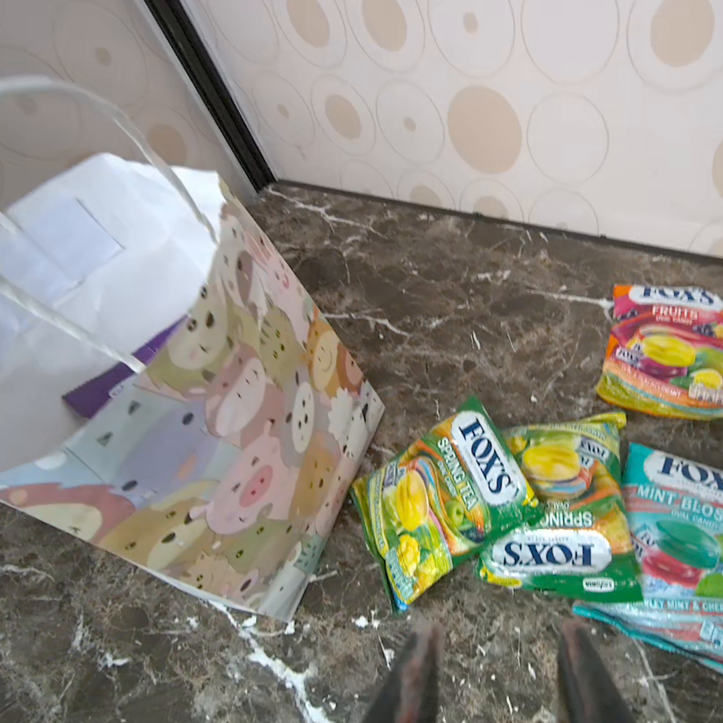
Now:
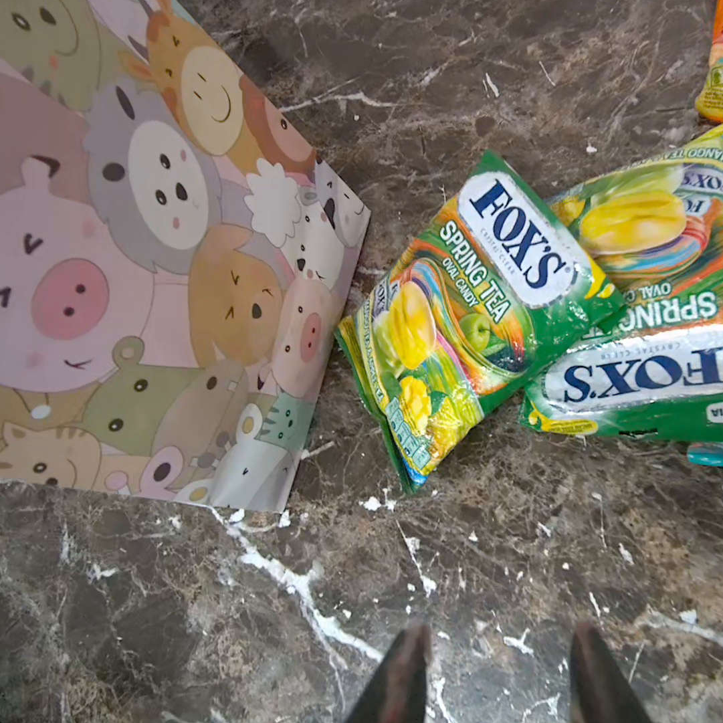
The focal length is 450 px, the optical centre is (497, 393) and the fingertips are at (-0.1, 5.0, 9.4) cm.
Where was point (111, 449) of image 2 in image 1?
[231, 568]
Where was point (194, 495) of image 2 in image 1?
[252, 603]
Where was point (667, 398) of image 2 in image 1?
[562, 571]
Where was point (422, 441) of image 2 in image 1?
[410, 580]
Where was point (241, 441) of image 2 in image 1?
[286, 567]
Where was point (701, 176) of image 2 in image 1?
[589, 445]
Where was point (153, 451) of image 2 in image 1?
[248, 571]
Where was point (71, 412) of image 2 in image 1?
[226, 545]
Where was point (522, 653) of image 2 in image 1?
out of view
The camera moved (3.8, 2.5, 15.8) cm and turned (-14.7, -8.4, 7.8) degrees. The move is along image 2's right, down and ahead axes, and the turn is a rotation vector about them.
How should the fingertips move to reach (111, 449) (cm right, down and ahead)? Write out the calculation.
In image 1: (231, 568)
Lens distortion: small
Without the rotation = (231, 568) rotated by (14.7, 8.4, -7.8) degrees = (343, 463)
Shift in x = 343 - 111 = 232 px
Pixels from centre = 343 - 497 = -154 px
Depth = (focal length · move right - pixels from centre · move ahead) / shift = (450 · 3.8 - (-154) · 15.8) / 232 = (1710 - (-2433.2)) / 232 = 4143.2 / 232 = 17.9 cm
Right of the camera ≈ -15.4 cm
Down from the camera ≈ 2.0 cm
Offset = (right, down, depth) - fingertips = (-15.4, 2.0, 17.9) - (-0.1, 5.0, 9.4) = (-15.3, -3.0, 8.5) cm
If I closed now, would that point be between the fingertips? no
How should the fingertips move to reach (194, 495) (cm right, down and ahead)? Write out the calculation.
In image 1: (252, 603)
Lens distortion: small
Without the rotation = (252, 603) rotated by (14.7, 8.4, -7.8) degrees = (366, 489)
Shift in x = 366 - 194 = 172 px
Pixels from centre = 366 - 497 = -131 px
Depth = (focal length · move right - pixels from centre · move ahead) / shift = (450 · 3.8 - (-131) · 15.8) / 172 = (1710 - (-2069.8)) / 172 = 3779.8 / 172 = 22.0 cm
Right of the camera ≈ -14.8 cm
Down from the camera ≈ 4.7 cm
Offset = (right, down, depth) - fingertips = (-14.8, 4.7, 22.0) - (-0.1, 5.0, 9.4) = (-14.7, -0.3, 12.6) cm
If I closed now, would that point be between the fingertips? no
